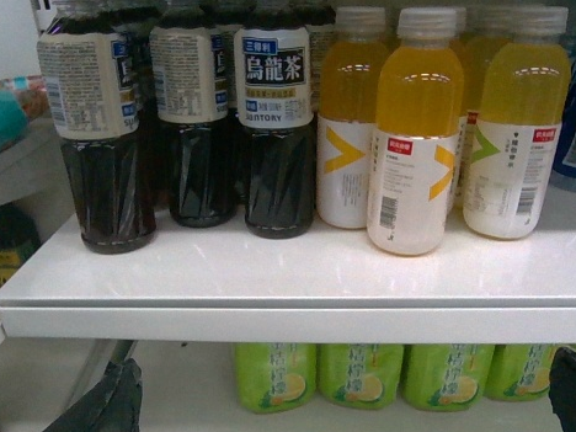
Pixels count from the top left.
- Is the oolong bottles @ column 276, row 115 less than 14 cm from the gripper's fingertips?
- No
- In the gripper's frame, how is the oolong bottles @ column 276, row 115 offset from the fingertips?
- Left: 3.0 cm / down: 3.0 cm / forward: 32.3 cm
